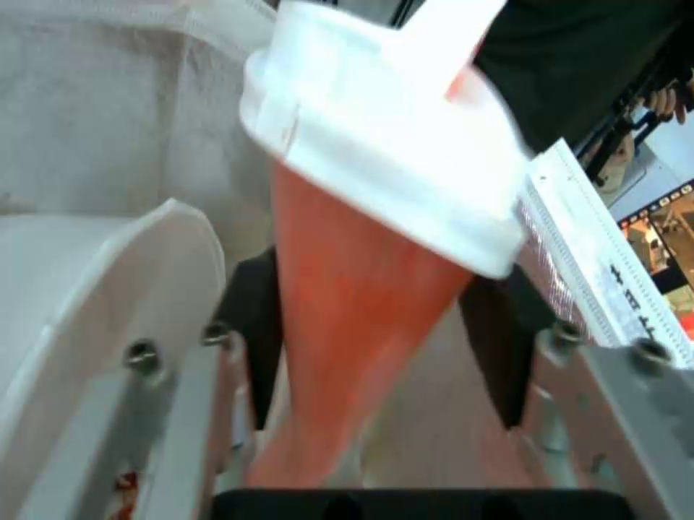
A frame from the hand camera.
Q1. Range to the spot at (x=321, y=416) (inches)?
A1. I'd estimate 4.6 in.

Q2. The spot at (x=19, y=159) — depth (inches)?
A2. About 7.4 in from the camera.

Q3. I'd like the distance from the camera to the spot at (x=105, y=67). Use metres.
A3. 0.184 m or so.

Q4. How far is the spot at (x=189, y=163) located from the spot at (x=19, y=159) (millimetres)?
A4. 88 mm

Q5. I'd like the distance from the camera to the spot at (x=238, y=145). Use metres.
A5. The depth is 0.240 m.

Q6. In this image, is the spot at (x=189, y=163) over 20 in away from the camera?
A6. no

